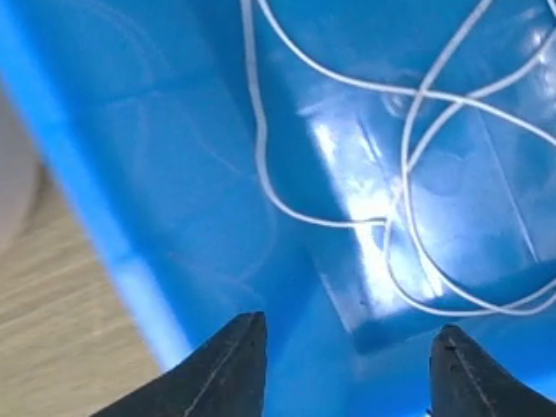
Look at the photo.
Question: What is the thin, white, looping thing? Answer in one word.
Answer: Cord

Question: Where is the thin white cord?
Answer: The thin white cord is in the blue bin.

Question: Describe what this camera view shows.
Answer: A shiny blue bin fills most of the view, with a thin white cord lying in loops inside it. Two dark gripper fingers reach in from the bottom edge. A wood-like surface and part of a blurry pale object can be seen on the left.

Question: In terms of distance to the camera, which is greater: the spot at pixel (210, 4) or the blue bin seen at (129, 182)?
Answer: the spot at pixel (210, 4)

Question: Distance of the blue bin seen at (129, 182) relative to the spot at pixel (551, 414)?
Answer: 12.9 centimetres

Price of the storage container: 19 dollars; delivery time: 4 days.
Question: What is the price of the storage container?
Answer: 19 dollars

